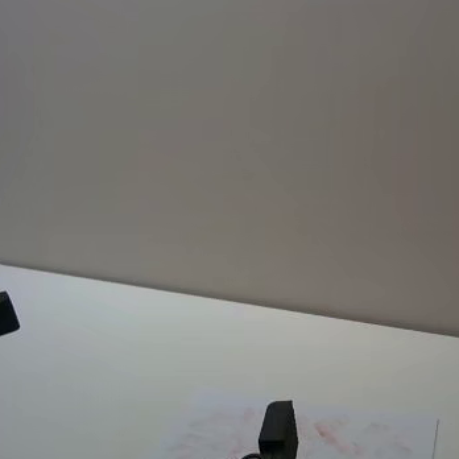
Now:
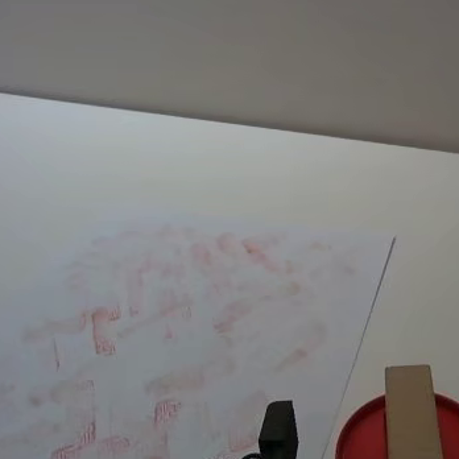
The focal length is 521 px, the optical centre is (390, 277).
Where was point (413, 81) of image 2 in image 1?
[442, 284]
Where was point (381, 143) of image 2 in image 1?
[413, 329]
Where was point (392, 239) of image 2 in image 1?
[436, 422]
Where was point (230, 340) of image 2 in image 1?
out of view
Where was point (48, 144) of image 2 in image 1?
[135, 328]
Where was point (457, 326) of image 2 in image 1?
out of view
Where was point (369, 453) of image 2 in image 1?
out of view
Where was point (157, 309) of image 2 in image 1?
out of view
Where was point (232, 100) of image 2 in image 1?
[288, 291]
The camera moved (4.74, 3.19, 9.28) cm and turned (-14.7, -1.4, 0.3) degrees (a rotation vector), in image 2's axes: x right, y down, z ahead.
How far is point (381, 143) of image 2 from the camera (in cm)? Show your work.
Match in image 1: (413, 329)
Lens distortion: small
Without the rotation = (413, 329) rotated by (14.7, 1.4, -0.3) degrees = (426, 194)
Shift in y = 194 - 143 = 51 px
Pixels from centre = 194 - 277 = -83 px
Depth = (focal length * move down - pixels from centre * move ahead) / shift = (521 * 3.19 - (-83) * 9.28) / 51 = (1661.99 - (-770.24)) / 51 = 2432.23 / 51 = 47.7 cm
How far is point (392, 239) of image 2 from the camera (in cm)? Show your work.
Match in image 1: (436, 422)
Lens distortion: small
Without the rotation = (436, 422) rotated by (14.7, 1.4, -0.3) degrees = (447, 285)
Shift in x = 447 - 392 = 55 px
Pixels from centre = 447 - 390 = 57 px
Depth = (focal length * move right - pixels from centre * move ahead) / shift = (521 * 4.74 - 57 * 9.28) / 55 = (2469.54 - 528.96) / 55 = 1940.58 / 55 = 35.3 cm
